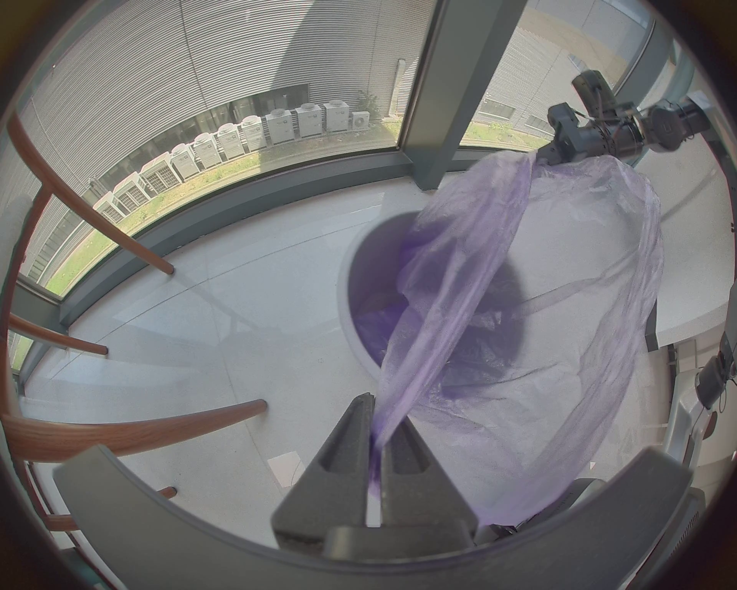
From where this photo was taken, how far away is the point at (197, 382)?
31.4cm
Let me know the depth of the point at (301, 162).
46.1cm
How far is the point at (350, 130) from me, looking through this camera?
44.0cm
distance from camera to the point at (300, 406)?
33.6cm
